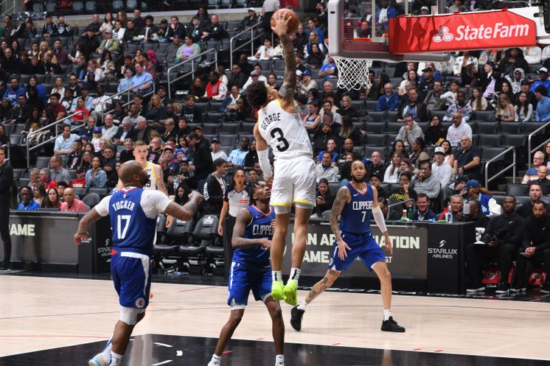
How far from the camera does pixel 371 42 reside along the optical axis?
1243cm

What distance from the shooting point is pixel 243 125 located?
20.7 meters

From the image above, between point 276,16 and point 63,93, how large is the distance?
1681 cm

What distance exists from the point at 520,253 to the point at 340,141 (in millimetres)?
5046

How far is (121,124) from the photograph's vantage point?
21.8 metres

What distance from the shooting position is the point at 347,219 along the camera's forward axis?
1190cm

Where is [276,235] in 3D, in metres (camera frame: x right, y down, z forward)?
(0.02, 0.44, 8.39)

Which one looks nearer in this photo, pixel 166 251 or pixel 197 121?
pixel 166 251

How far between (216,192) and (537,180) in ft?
17.6

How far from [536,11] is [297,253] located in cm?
563

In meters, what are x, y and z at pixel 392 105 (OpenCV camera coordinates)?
(2.31, -1.52, 19.56)

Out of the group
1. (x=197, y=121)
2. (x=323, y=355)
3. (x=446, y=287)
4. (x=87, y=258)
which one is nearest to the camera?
(x=323, y=355)

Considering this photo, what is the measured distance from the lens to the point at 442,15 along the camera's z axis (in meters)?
12.9

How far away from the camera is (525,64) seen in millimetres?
19395

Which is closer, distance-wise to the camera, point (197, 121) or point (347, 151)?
point (347, 151)

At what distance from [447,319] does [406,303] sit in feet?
4.77

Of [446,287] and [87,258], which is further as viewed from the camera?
[87,258]

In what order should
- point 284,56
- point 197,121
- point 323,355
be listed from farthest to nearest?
point 197,121 > point 323,355 > point 284,56

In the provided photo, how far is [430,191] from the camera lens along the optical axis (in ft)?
54.3

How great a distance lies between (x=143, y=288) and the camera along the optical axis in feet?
27.1

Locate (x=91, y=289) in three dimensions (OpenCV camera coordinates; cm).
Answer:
(-281, 164, 1524)

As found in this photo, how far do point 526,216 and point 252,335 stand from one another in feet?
18.3

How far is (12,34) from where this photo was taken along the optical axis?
91.2ft
